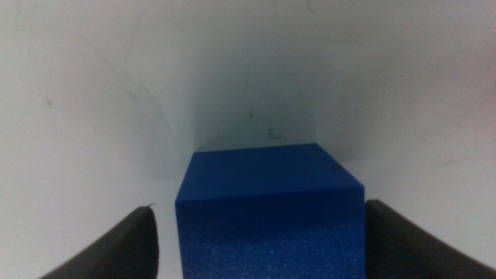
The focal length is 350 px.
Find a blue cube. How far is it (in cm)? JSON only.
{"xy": [271, 208], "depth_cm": 9.6}
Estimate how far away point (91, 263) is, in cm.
8.2
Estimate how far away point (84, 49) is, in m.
0.124
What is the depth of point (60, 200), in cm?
13.7
